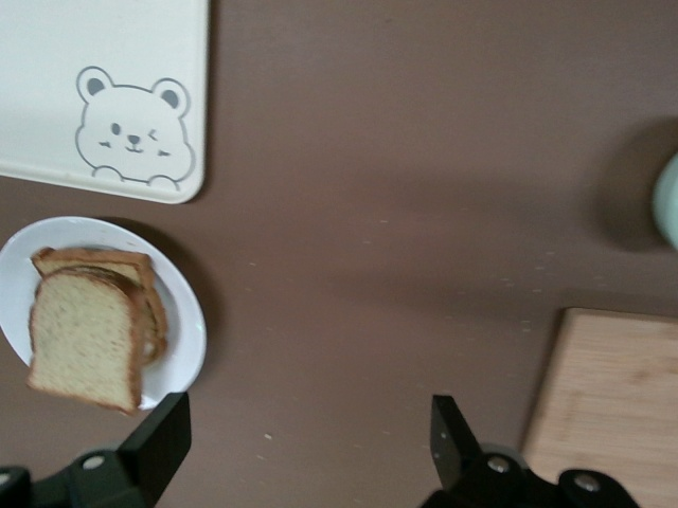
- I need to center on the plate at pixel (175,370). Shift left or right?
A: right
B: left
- B
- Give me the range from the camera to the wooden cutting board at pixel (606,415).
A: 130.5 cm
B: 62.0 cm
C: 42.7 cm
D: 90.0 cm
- C
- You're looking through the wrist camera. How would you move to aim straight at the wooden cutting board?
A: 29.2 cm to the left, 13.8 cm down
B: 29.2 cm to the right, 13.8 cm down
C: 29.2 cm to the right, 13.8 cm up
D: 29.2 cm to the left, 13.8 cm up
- B
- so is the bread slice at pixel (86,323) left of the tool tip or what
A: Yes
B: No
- A
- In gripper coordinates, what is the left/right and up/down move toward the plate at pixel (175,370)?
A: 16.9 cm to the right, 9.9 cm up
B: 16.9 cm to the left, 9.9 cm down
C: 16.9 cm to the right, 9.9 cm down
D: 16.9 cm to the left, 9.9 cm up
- B
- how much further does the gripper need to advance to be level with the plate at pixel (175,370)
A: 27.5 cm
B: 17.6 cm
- A
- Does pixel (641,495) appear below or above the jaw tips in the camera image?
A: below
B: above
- A
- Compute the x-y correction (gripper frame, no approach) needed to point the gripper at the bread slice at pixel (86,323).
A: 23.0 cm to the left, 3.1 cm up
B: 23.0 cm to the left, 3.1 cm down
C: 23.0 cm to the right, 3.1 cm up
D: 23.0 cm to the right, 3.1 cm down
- B
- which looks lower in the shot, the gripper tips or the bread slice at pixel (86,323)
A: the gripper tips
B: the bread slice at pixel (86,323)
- A
